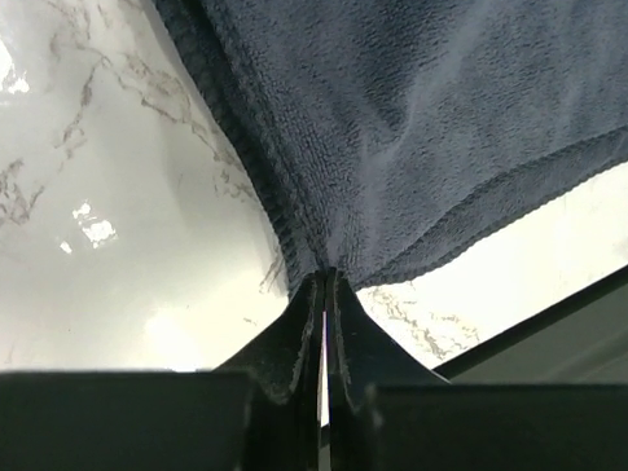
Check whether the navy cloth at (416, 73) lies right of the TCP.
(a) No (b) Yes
(b)
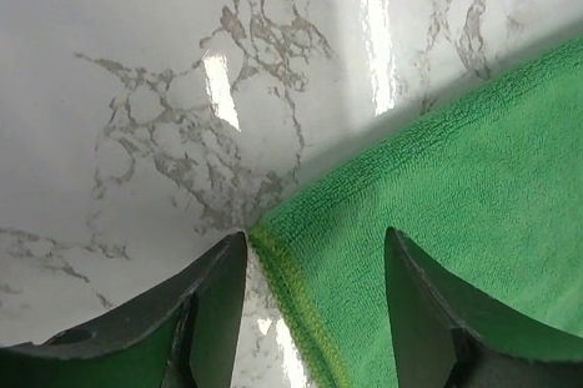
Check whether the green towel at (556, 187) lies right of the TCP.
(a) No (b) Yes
(b)
